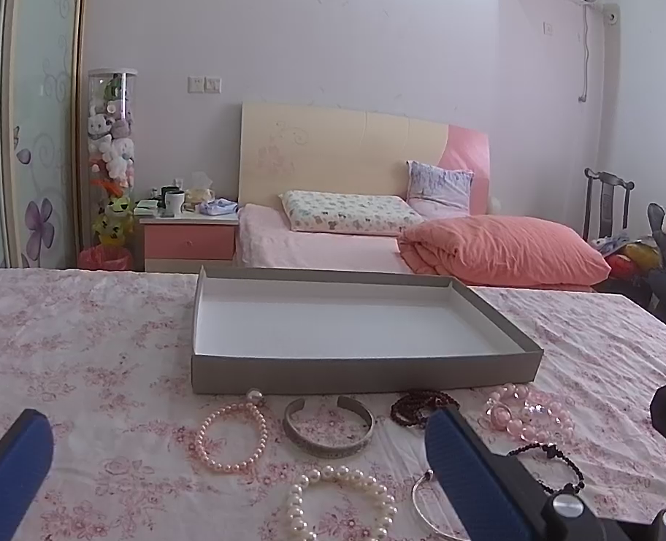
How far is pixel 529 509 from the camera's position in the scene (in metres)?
0.071

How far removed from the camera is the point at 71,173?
2.015 m

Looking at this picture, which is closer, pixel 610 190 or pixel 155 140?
pixel 155 140

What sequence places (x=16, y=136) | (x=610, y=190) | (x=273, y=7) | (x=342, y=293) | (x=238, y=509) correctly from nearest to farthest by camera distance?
(x=238, y=509)
(x=342, y=293)
(x=16, y=136)
(x=273, y=7)
(x=610, y=190)

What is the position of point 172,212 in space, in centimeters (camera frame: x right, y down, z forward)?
(-75.5, -28.5, 203.1)

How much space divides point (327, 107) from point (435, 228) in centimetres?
109.2

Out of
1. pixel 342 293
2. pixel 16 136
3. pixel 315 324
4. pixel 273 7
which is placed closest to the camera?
pixel 315 324

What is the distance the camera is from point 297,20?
2.162 metres

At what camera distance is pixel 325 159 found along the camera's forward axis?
7.756ft

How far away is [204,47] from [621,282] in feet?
8.541

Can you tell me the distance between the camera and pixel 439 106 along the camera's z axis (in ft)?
8.245

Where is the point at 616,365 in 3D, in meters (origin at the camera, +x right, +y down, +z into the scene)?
(0.361, 0.109, 0.469)

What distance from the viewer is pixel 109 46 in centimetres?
194.2

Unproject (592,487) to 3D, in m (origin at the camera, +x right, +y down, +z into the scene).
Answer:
(0.205, 0.155, 0.269)

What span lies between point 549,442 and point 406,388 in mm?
135

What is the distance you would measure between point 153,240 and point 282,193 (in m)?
0.704

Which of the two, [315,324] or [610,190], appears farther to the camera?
[610,190]

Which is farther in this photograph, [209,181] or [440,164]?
[440,164]

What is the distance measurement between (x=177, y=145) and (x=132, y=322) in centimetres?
201.9

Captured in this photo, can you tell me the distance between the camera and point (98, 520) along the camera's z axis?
7.63 inches

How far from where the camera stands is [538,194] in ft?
9.455

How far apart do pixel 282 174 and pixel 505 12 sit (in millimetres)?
1864

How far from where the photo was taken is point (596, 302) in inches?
27.16
